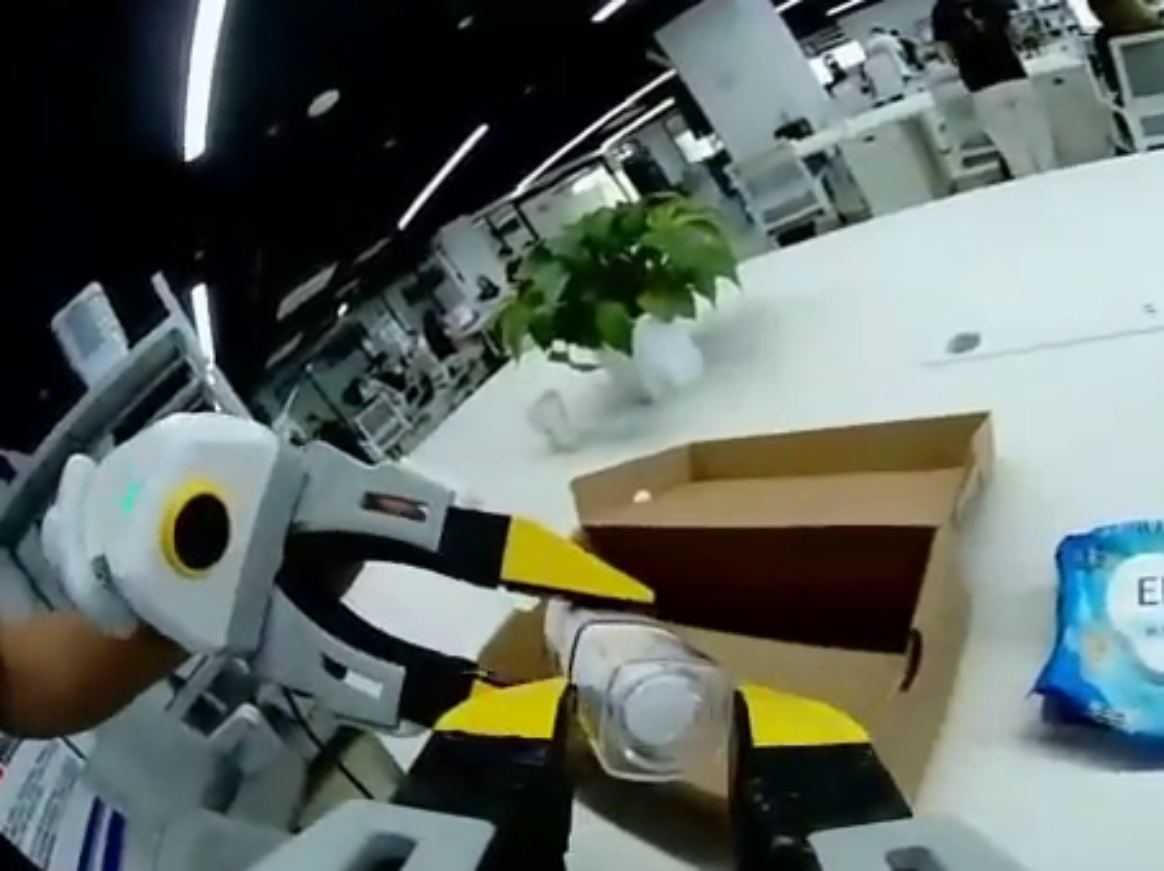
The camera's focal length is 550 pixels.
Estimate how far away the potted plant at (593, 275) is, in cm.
76.2
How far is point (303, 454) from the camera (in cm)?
16.3
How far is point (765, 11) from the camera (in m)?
4.20
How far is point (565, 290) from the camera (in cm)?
70.0
